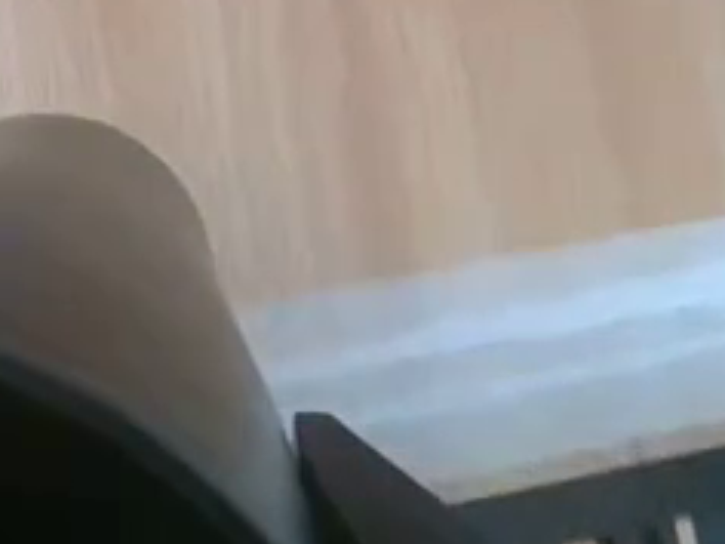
> Estimate, in the real 3D scene, the distance from the spot at pixel (689, 345) to the spot at pixel (698, 139). No need to be exact.
4 centimetres.
> I need to know if the spot at pixel (274, 10) is closer than 16 centimetres to the camera. True or false?
False.
> Tell me the distance from the viewpoint to the spot at pixel (646, 308). No need to be exact.
22 centimetres.
> Is the spot at pixel (698, 139) located more distant from the camera compared to the spot at pixel (284, 290)? True or false?
True.
> Please compute the straight-line distance between the spot at pixel (284, 290) and the spot at pixel (437, 56). No need to be exact.
6 centimetres.
> 50 centimetres — is the spot at pixel (437, 56) closer than that to the camera? True or false?
True.
> Estimate the camera's range to the spot at pixel (597, 238). No need to be exact.
22 centimetres.
> Need depth of the spot at pixel (689, 345) from the camera. No need to be exact.
22 centimetres.
